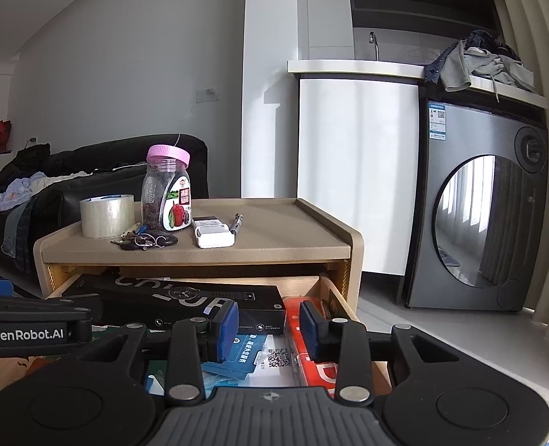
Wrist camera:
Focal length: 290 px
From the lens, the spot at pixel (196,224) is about 38.9 centimeters away.
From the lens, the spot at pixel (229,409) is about 4.9 centimeters away.
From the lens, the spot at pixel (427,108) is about 86.1 centimeters away.
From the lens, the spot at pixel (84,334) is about 11.0 centimeters away.
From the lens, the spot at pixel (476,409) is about 4.0 centimeters away.
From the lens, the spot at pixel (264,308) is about 31.7 centimeters away.
